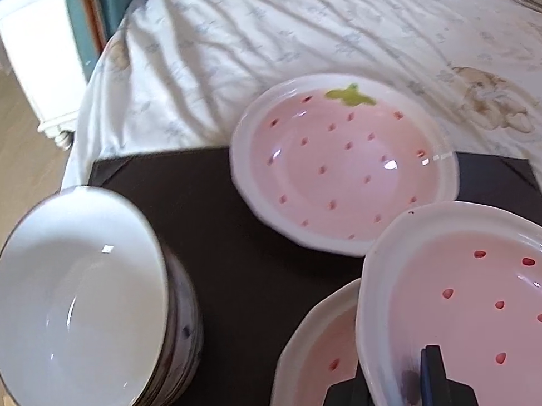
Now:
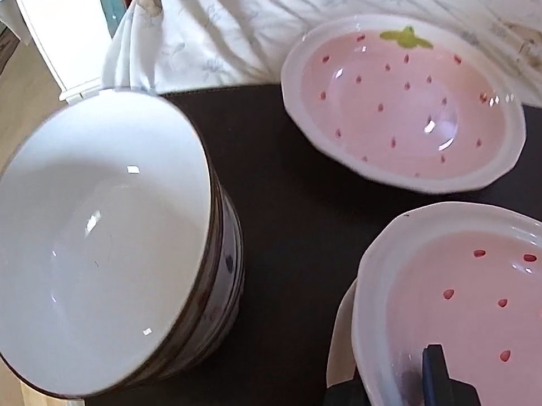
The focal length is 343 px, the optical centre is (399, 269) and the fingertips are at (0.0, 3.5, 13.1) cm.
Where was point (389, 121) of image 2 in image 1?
[330, 183]
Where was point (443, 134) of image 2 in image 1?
[380, 193]
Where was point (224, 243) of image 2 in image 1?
[180, 318]
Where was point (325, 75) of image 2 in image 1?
[272, 139]
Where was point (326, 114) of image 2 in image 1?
[272, 179]
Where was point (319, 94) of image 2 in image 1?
[266, 159]
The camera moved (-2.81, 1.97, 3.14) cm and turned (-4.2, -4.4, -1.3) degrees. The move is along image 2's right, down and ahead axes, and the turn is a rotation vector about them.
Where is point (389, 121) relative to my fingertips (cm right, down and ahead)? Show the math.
Match in image 1: (330, 183)
Lens distortion: too large to triangulate
Estimated depth ≈ 25.0 cm
Right of the camera ≈ -0.8 cm
Down from the camera ≈ -11.6 cm
Offset = (right, down, depth) − fingertips = (-0.8, -11.6, 25.0) − (0.0, 3.5, 13.1) = (-0.8, -15.1, 11.9) cm
Between the fingers? no
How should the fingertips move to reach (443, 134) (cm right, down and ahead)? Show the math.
Match in image 1: (380, 193)
Lens distortion: too large to triangulate
Estimated depth ≈ 26.1 cm
Right of the camera ≈ 3.6 cm
Down from the camera ≈ -10.9 cm
Offset = (right, down, depth) − fingertips = (3.6, -10.9, 26.1) − (0.0, 3.5, 13.1) = (3.6, -14.4, 13.0) cm
Between the fingers? no
